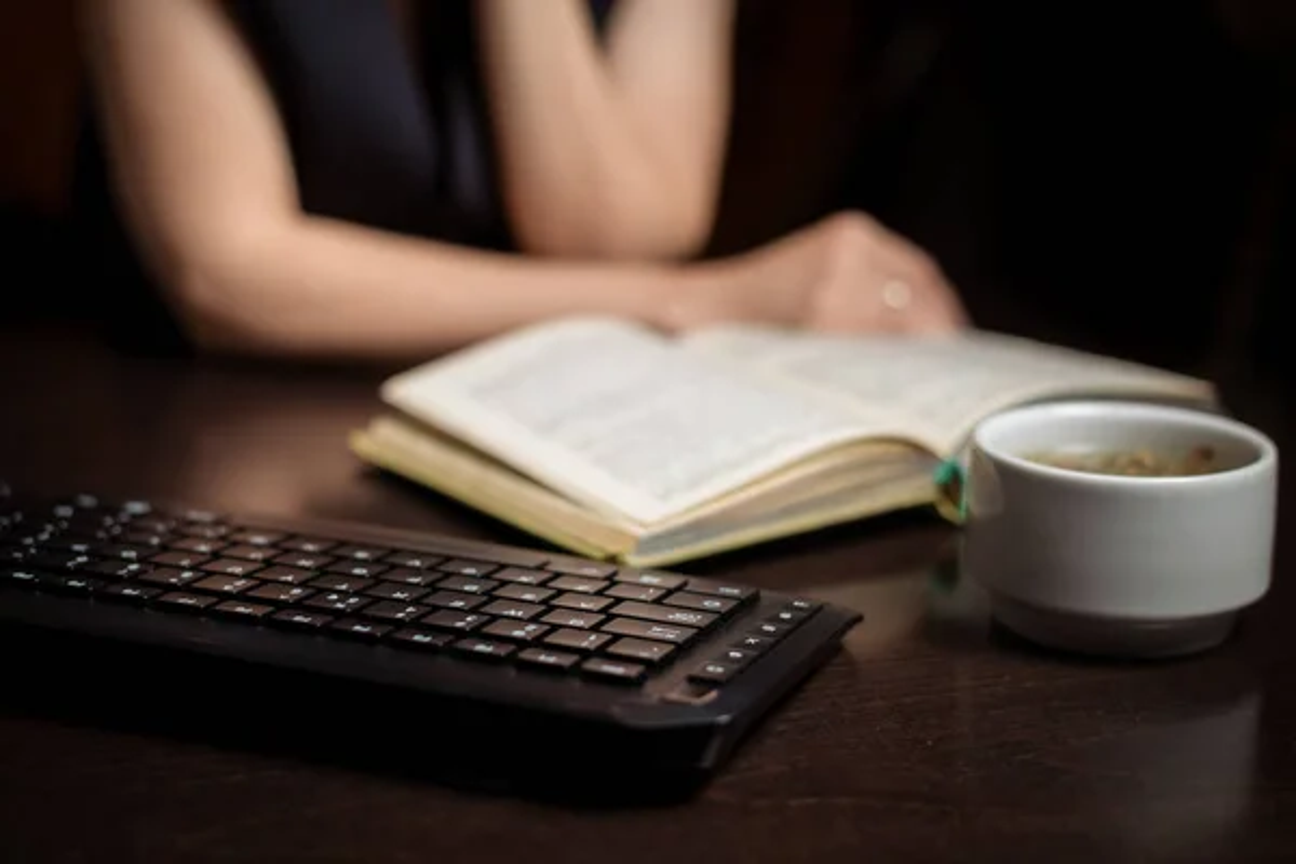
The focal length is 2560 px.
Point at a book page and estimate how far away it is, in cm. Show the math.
Pixel: (938, 374)
Edge pixels: (687, 344), (1210, 392)
Apparent size = sqrt((1210 - 687)**2 + (392 - 344)**2) = 525 px
Physical size ~ 18.2 cm
Distance = focal length * physical size / apparent size = 2560 * 18.2 / 525 = 88.7 cm
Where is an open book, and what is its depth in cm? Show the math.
Pixel: (716, 428)
Edge pixels: (353, 448), (1215, 396)
Apparent size = sqrt((1215 - 353)**2 + (448 - 396)**2) = 864 px
Physical size ~ 28.3 cm
Distance = focal length * physical size / apparent size = 2560 * 28.3 / 864 = 83.9 cm
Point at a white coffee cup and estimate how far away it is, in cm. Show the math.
Pixel: (1117, 528)
Edge pixels: (966, 515), (1273, 541)
Apparent size = sqrt((1273 - 966)**2 + (541 - 515)**2) = 308 px
Physical size ~ 8.4 cm
Distance = focal length * physical size / apparent size = 2560 * 8.4 / 308 = 69.8 cm
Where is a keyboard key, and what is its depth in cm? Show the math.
Pixel: (664, 614)
Edge pixels: (614, 608), (713, 621)
Apparent size = sqrt((713 - 614)**2 + (621 - 608)**2) = 100 px
Physical size ~ 2.7 cm
Distance = focal length * physical size / apparent size = 2560 * 2.7 / 100 = 69.1 cm
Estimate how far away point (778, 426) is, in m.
0.818
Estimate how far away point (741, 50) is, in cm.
130.4
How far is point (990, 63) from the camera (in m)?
1.304
